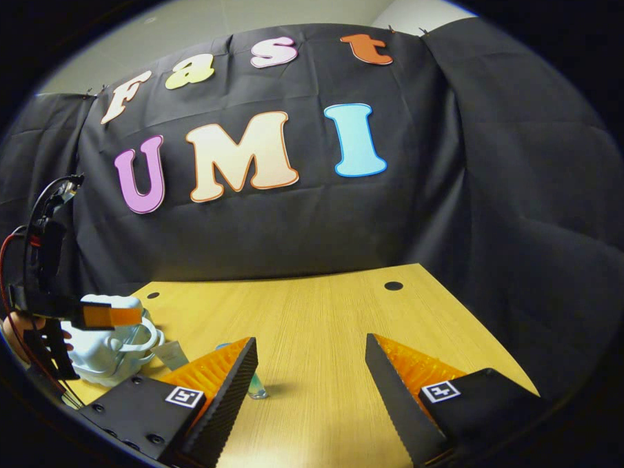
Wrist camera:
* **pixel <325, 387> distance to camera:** 28.9cm.
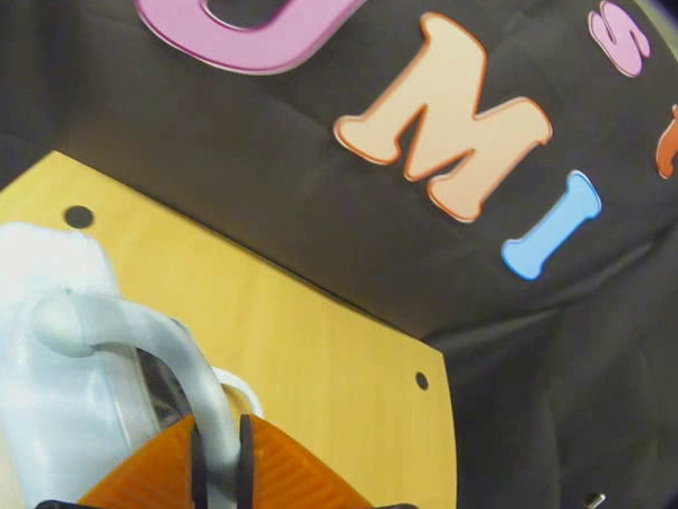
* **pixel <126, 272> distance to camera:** 45.4cm.
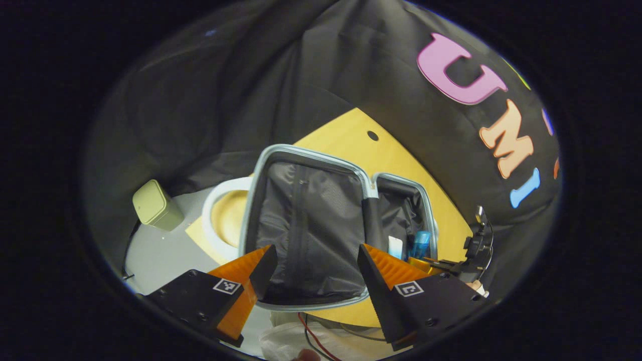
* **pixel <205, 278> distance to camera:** 6.1cm.
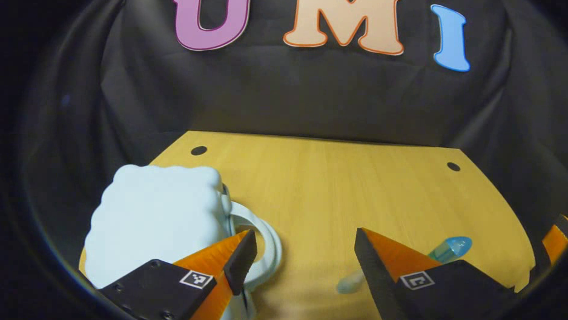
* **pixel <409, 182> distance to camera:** 42.0cm.
